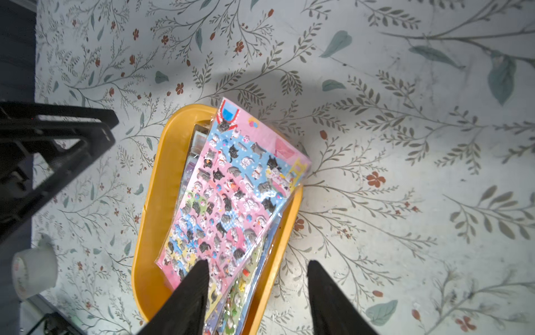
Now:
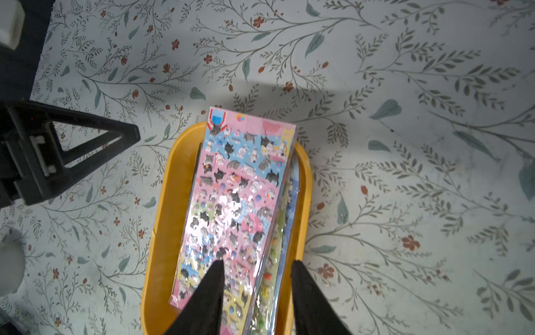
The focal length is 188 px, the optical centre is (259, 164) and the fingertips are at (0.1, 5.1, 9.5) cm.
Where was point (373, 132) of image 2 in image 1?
[326, 71]
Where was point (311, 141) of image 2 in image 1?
[267, 96]
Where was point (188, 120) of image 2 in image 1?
[157, 105]
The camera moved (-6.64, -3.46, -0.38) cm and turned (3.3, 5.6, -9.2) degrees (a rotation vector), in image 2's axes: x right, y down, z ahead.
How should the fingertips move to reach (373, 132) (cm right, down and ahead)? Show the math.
Match in image 1: (326, 71)
Lens distortion: small
With the camera's turn undone = (326, 71) rotated by (-3.3, -5.6, 9.2) degrees = (317, 96)
Parallax in x = 317 - 373 = -56 px
Pixels from centre = 317 - 259 = 58 px
Depth = (focal length * move right - pixels from centre * move ahead) / parallax = (188 * (-6.64) - 58 * (-0.38)) / (-56) = (-1248.32 - (-22.04)) / (-56) = -1226.28 / (-56) = 21.9 cm
Right of the camera ~ 13.4 cm
Down from the camera ~ -3.5 cm
From the fingertips = (right, down, depth) - fingertips = (13.4, -3.5, 21.9) - (0.1, 5.1, 9.5) = (13.3, -8.6, 12.4) cm
If I closed now, would that point be between the fingertips? no
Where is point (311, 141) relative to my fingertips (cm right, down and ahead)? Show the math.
Match in image 1: (267, 96)
Lens distortion: small
With the camera's turn undone = (267, 96) rotated by (-3.3, -5.6, 9.2) degrees = (258, 109)
Parallax in x = 258 - 311 = -53 px
Pixels from centre = 258 - 259 = -1 px
Depth = (focal length * move right - pixels from centre * move ahead) / parallax = (188 * (-6.64) - (-1) * (-0.38)) / (-53) = (-1248.32 - 0.38) / (-53) = -1248.7 / (-53) = 23.6 cm
Right of the camera ~ 6.5 cm
Down from the camera ~ -2.7 cm
From the fingertips = (right, down, depth) - fingertips = (6.5, -2.7, 23.6) - (0.1, 5.1, 9.5) = (6.4, -7.8, 14.1) cm
If I closed now, would that point be between the fingertips? no
